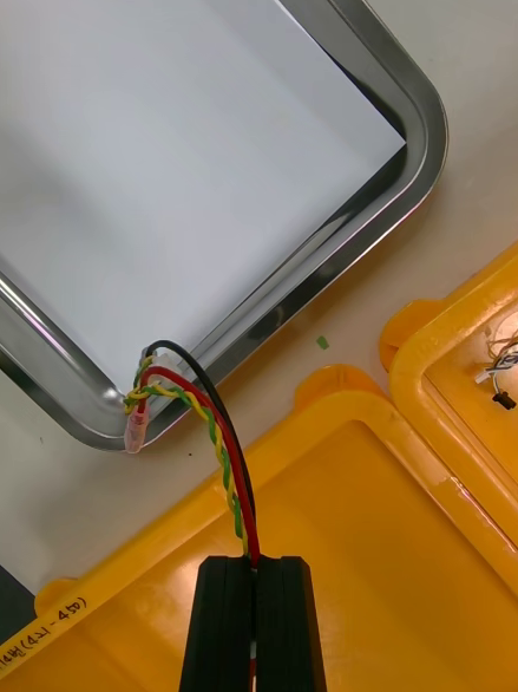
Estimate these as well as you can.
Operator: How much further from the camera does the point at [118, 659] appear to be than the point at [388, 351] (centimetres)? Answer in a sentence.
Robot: Measured from the camera, the point at [118, 659] sits behind the point at [388, 351] by 8.1 centimetres.
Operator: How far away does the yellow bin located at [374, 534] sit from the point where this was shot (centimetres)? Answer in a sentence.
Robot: The yellow bin located at [374, 534] appears at a camera distance of 30.3 centimetres.
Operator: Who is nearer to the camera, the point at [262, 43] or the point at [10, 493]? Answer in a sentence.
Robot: When the point at [262, 43] and the point at [10, 493] are compared by distance to the camera, the closer is the point at [262, 43].
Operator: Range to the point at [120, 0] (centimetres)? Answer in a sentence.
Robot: The point at [120, 0] has a depth from the camera of 23.1 centimetres.
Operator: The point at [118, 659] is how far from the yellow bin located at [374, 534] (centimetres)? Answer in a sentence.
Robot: The vector from the yellow bin located at [374, 534] to the point at [118, 659] has a length of 21.8 centimetres.
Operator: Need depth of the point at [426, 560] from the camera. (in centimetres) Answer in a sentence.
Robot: From where the picture was taken, the point at [426, 560] is about 30.5 centimetres away.
